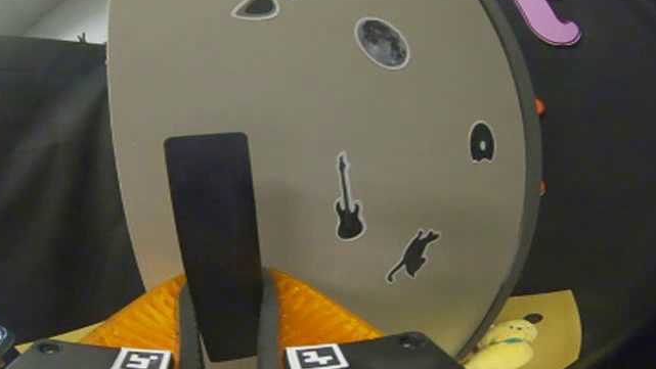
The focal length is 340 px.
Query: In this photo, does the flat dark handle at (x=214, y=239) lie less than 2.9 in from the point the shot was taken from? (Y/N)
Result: N.
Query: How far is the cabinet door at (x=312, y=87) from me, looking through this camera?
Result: 6.0 in.
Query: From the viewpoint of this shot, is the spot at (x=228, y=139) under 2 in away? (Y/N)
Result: N.
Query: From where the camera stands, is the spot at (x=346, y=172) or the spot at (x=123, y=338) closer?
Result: The spot at (x=123, y=338).
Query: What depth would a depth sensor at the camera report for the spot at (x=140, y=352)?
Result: 2.4 in.
